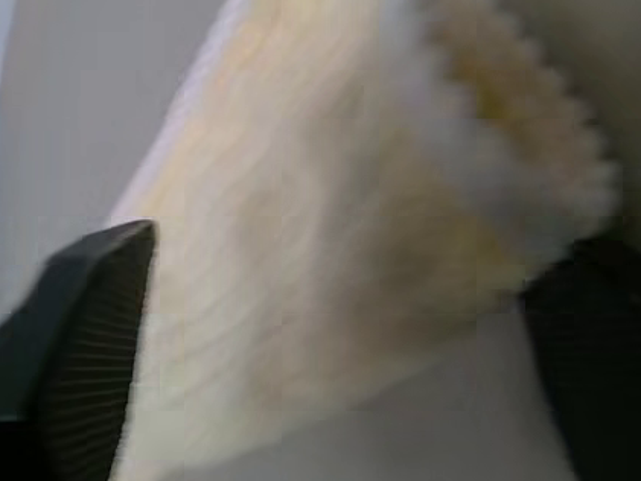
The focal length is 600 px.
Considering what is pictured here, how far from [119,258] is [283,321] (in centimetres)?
4.4

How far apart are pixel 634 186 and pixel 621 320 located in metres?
0.02

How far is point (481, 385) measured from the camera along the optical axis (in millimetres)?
95

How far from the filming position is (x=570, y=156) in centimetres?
7.8

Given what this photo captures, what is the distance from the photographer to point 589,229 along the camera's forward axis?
0.08m

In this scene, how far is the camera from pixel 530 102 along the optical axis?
79 millimetres

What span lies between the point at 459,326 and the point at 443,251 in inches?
0.56

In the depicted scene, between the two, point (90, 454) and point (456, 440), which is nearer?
point (90, 454)

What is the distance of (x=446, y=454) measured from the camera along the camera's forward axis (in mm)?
102

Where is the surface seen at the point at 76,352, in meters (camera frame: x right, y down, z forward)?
(-0.027, 0.012, 0.066)

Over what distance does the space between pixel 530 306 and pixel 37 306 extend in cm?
6.2

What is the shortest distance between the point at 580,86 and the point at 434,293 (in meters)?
0.04

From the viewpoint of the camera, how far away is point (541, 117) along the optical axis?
7.9 cm

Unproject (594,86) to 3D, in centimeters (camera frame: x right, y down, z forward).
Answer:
(3.7, -2.1, 8.2)

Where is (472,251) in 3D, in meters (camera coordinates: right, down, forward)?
(0.020, 0.001, 0.082)

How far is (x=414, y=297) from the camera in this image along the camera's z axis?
0.299 feet

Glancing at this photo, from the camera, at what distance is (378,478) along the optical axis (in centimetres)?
11.5

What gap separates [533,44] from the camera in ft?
0.28
